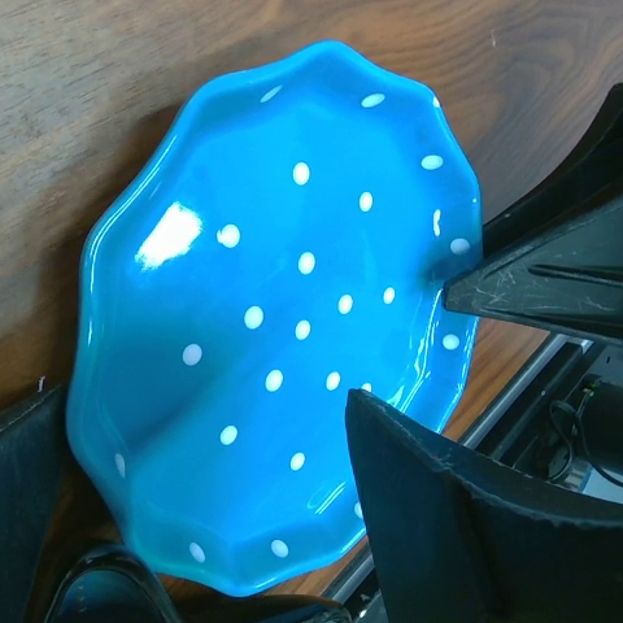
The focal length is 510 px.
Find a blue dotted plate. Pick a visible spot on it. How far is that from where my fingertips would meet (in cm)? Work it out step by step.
Where the fingertips would meet: at (208, 399), depth ≈ 14.8 cm
Blue dotted plate: at (264, 273), depth ≈ 17.9 cm
Ahead = object depth - fingertip depth = 17.9 - 14.8 = 3.1 cm
Right of the fingertips ≈ 1.8 cm
Down from the fingertips ≈ -3.9 cm
Total distance = √(ahead² + right² + down²) = √(3.1² + 1.8² + (-3.9)²) = 5.3 cm
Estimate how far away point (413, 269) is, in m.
0.225
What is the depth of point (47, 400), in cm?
12.7
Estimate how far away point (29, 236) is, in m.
0.140
